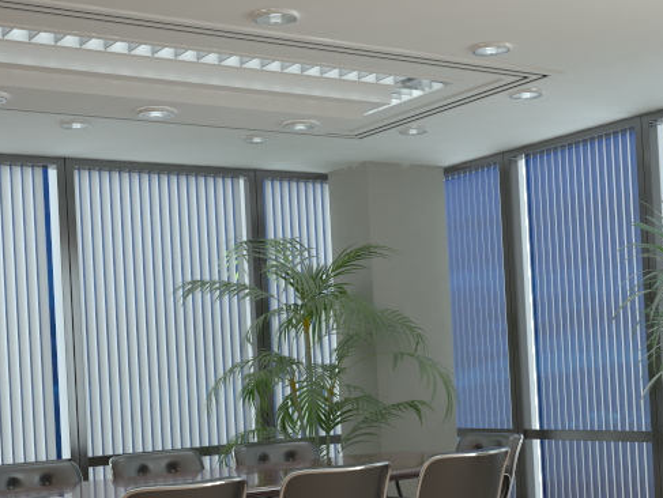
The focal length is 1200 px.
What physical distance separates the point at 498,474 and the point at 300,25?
2.67 m

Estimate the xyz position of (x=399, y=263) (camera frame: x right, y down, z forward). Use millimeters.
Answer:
(570, 122, 10022)

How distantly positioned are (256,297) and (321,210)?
111 centimetres

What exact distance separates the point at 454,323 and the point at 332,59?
4325 mm

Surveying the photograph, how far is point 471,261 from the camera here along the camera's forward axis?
407 inches

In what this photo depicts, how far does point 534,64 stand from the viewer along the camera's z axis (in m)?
6.99

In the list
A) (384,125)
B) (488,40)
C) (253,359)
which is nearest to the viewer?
(488,40)

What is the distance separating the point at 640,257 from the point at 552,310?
1.03 meters

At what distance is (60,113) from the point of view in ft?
25.5

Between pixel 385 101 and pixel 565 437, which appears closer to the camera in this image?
pixel 385 101

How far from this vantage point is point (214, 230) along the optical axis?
1002cm

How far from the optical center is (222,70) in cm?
681

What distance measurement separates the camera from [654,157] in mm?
8453

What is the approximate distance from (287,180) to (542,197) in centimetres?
221

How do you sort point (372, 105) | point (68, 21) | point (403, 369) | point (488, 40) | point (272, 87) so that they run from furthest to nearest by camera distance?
1. point (403, 369)
2. point (372, 105)
3. point (272, 87)
4. point (488, 40)
5. point (68, 21)

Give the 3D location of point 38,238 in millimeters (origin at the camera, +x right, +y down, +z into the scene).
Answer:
(-2179, -64, 9207)

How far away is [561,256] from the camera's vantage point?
9.40 m

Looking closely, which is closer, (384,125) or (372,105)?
(372,105)

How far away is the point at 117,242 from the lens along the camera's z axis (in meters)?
9.55

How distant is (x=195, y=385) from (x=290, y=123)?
3.14 meters

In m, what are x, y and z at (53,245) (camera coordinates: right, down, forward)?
(-2.09, -0.01, 9.31)

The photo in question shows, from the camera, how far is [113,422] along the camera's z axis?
367 inches

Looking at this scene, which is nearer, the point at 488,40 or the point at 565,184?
the point at 488,40
